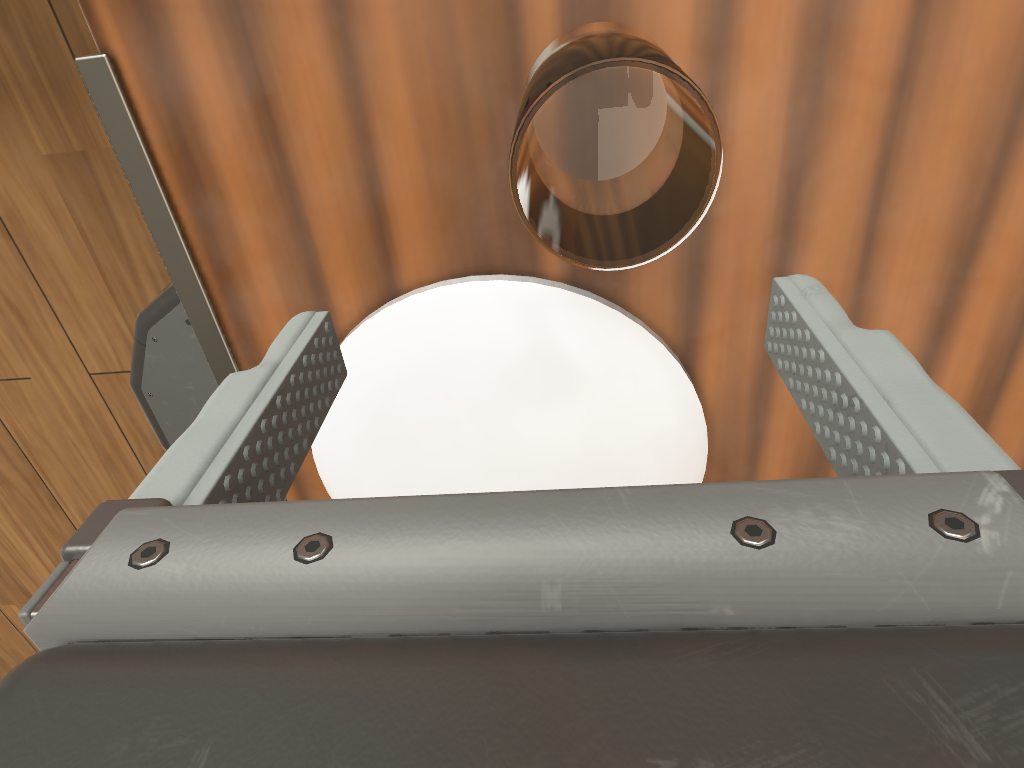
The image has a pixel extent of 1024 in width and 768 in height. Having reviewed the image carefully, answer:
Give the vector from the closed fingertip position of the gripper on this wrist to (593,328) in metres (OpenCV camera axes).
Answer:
(0.036, -0.016, 0.184)

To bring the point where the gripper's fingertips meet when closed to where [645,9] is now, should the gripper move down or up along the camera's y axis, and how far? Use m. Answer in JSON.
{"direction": "up", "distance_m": 0.150}

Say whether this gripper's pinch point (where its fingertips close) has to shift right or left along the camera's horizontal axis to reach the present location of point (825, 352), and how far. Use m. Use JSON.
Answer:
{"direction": "right", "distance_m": 0.052}

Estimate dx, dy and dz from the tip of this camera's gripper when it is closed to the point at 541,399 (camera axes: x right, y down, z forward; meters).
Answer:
(0.009, 0.024, 0.209)

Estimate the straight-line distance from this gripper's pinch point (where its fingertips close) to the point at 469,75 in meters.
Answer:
0.19

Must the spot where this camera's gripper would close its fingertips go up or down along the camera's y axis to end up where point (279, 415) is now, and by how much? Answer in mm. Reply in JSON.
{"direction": "down", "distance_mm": 21}

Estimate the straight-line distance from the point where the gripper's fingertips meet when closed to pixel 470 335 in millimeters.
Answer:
193

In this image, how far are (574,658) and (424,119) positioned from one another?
29.7 cm

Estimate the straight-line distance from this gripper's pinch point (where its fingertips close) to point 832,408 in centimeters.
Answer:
7.0

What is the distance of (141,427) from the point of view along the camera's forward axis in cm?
142.4

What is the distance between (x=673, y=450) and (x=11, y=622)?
2300mm

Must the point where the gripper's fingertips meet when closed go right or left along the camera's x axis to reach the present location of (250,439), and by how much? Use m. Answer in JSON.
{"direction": "left", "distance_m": 0.059}

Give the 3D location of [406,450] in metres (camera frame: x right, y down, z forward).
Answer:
(-0.067, 0.043, 0.401)

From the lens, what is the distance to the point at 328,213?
0.34 metres

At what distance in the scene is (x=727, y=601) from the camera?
0.06 m

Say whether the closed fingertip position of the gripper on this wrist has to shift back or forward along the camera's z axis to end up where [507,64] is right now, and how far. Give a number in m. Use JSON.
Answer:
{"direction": "forward", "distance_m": 0.128}

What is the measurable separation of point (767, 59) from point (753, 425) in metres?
0.21

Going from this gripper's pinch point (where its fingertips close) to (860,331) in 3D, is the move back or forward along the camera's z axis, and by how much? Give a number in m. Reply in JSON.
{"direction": "back", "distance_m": 0.038}

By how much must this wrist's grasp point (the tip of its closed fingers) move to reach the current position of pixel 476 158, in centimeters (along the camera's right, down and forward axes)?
(-2.7, -9.9, 15.2)

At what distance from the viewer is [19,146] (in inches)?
42.84
